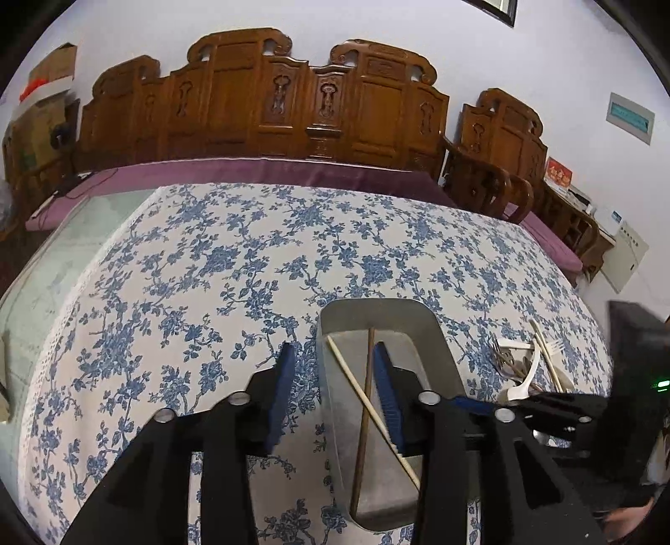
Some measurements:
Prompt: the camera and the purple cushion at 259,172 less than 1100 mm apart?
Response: yes

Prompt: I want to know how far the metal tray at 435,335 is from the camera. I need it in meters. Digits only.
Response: 0.250

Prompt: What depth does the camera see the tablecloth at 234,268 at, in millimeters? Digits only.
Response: 339

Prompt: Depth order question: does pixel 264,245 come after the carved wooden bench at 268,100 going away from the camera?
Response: no

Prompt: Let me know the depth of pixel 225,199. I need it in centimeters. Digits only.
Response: 47.4

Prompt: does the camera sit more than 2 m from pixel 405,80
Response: no

